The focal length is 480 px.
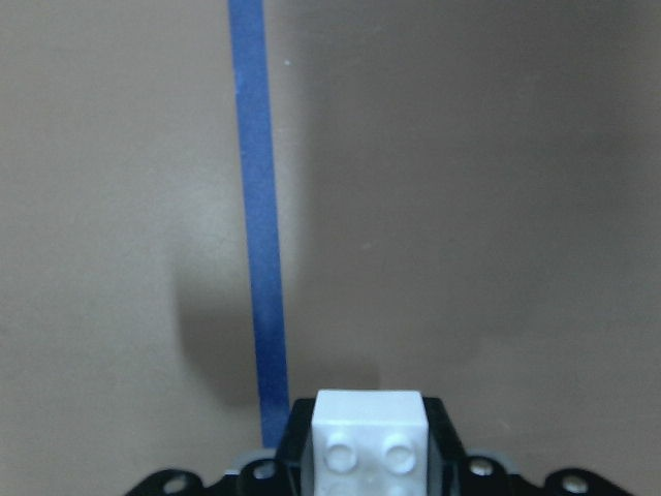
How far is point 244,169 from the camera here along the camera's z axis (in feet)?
0.501

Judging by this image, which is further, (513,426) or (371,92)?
(513,426)

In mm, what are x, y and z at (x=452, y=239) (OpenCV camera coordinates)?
(40, -4, 162)

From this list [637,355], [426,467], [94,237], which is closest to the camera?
[426,467]

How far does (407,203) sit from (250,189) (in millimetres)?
51

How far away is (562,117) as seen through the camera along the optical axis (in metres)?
0.156

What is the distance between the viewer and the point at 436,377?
0.171 meters

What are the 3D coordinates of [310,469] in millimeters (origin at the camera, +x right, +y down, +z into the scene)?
(-6, 60, 130)

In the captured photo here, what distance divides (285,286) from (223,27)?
8.3cm

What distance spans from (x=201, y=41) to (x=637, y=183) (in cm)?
14.9

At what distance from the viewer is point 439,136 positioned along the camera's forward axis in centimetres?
15.5

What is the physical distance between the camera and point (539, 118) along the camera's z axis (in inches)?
6.12

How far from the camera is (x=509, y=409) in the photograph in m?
0.176

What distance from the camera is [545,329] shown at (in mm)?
170

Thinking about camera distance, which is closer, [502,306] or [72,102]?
[72,102]

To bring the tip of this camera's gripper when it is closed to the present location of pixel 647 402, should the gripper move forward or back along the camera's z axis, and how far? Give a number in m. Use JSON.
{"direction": "forward", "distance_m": 0.019}

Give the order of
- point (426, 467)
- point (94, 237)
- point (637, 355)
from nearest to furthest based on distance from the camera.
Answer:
point (426, 467)
point (94, 237)
point (637, 355)

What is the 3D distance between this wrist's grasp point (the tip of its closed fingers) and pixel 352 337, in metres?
0.028

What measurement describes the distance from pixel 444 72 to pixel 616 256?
88mm

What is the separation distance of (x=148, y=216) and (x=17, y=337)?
0.200 feet

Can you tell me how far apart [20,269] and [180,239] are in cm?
5.2

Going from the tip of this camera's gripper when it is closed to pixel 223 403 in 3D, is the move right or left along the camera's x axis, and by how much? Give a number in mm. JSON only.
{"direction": "left", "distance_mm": 51}

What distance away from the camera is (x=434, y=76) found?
151 millimetres

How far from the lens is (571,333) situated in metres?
0.171

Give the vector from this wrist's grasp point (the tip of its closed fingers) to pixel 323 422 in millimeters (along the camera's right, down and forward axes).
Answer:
(-15, -10, -29)

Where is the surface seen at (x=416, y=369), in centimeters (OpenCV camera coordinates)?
(3.0, 4.2, 17.0)

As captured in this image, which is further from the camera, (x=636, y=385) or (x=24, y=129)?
(x=636, y=385)
